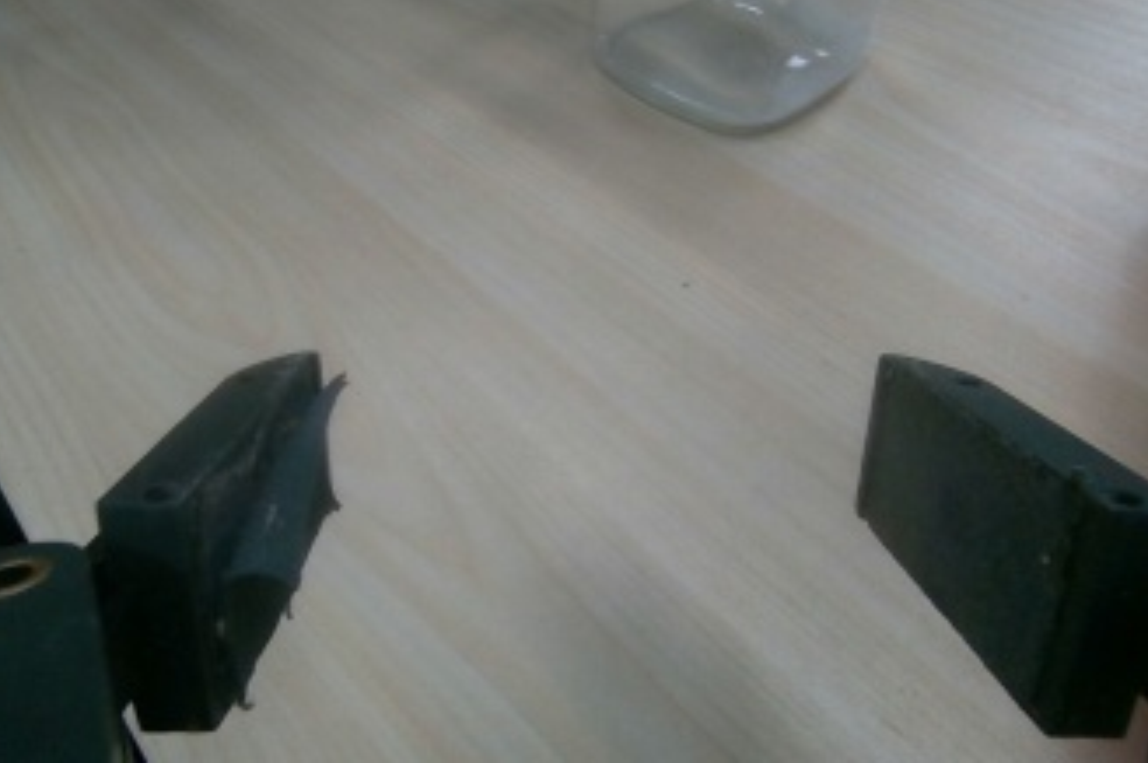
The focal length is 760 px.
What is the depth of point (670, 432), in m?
0.163
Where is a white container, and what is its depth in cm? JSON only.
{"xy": [733, 1], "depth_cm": 25.8}
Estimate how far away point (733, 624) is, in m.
0.139
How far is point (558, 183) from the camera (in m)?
0.210
